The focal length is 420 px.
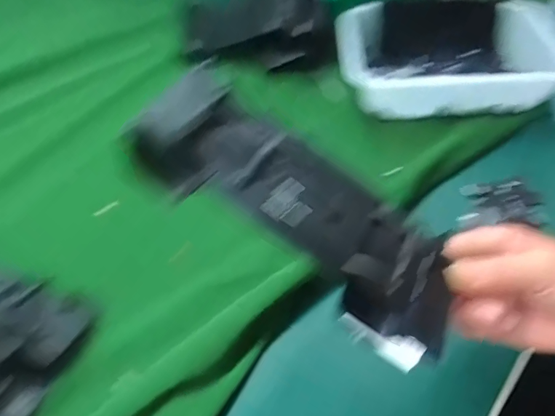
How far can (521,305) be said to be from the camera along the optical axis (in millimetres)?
244

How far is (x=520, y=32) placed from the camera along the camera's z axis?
1.825 ft

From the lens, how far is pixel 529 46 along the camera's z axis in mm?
598

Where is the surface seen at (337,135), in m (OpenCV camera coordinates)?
(0.079, -0.095, 0.548)

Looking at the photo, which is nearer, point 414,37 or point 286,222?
point 286,222

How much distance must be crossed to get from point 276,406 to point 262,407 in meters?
0.010

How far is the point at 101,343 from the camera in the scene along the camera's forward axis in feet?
1.159

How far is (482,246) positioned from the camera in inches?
10.10

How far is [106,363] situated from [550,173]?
54.5 centimetres

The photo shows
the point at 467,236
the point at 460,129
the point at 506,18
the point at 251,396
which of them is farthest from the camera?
the point at 506,18

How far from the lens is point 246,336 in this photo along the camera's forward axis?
0.993ft

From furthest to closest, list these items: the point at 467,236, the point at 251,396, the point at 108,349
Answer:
the point at 108,349 → the point at 251,396 → the point at 467,236

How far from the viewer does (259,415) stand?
0.960ft

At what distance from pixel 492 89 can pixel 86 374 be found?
0.450 metres

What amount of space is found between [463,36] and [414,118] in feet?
0.651

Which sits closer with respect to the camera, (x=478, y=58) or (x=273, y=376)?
(x=273, y=376)

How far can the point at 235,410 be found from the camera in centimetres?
29.4

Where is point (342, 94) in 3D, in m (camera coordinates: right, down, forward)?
(0.079, -0.139, 0.508)

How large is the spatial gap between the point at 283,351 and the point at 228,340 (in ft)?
0.132

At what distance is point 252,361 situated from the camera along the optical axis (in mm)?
301

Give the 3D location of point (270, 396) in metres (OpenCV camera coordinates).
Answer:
(-0.004, 0.132, 0.295)

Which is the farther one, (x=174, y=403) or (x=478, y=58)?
(x=478, y=58)

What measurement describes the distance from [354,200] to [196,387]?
0.583 feet
